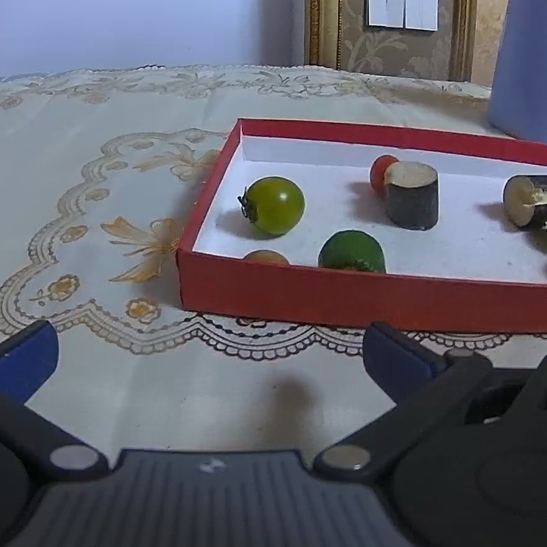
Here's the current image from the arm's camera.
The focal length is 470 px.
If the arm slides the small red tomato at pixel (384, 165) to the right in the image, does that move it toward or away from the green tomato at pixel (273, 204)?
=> away from
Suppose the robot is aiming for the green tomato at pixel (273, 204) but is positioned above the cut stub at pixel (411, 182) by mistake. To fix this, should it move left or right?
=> left
